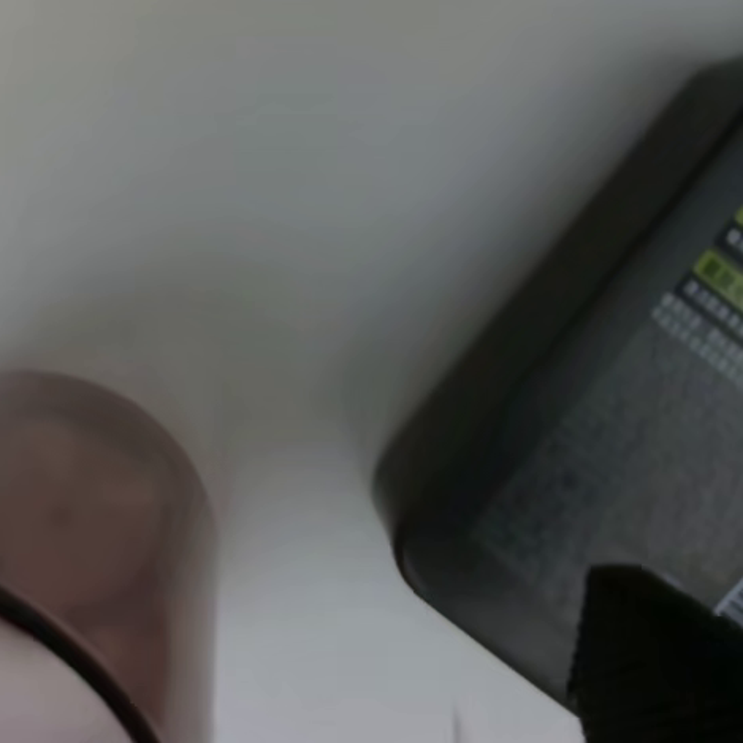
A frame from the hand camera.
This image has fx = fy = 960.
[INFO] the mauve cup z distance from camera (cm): 18.0
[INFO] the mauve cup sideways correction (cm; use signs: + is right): -4.3
